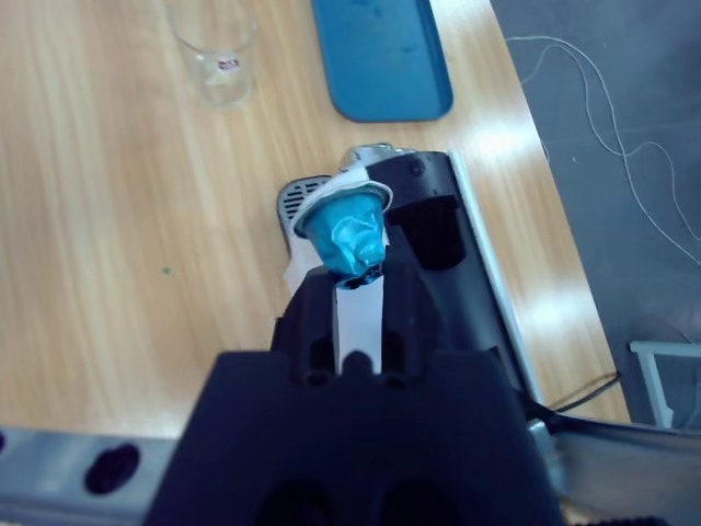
<question>What depth would a depth sensor at the camera report for the machine at pixel (433, 225)?
Options: 3.3 inches | 25.6 inches | 13.0 inches | 6.6 inches</question>
<answer>6.6 inches</answer>
<question>Identify the one closer to the camera: the surface at (266, 102) or the surface at (686, 42).
Options: the surface at (266, 102) | the surface at (686, 42)</question>
<answer>the surface at (266, 102)</answer>
<question>Give the 3D distance separating the surface at (503, 324) and the machine at pixel (433, 225).
Options: 3.7 inches | 2.4 inches</question>
<answer>2.4 inches</answer>
